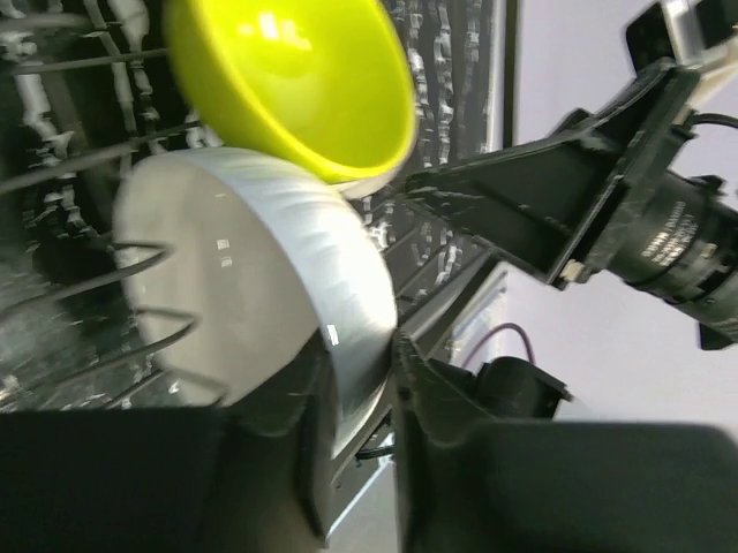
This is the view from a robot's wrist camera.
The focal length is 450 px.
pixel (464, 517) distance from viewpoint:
2.1 inches
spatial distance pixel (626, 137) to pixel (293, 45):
6.1 inches
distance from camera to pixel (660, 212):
8.1 inches
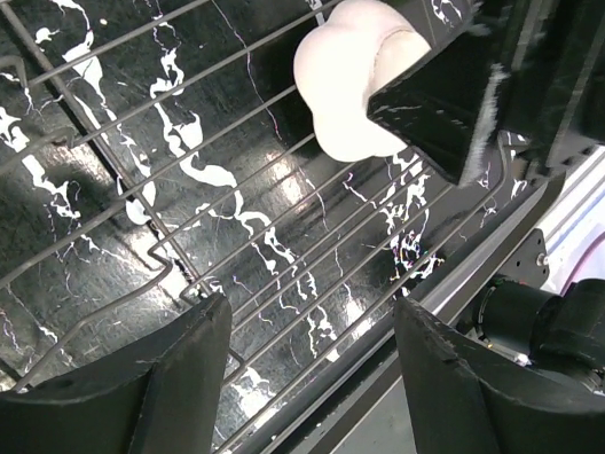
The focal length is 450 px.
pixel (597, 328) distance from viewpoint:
12.6 inches
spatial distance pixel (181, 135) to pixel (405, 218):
7.5 inches
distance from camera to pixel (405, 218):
14.3 inches
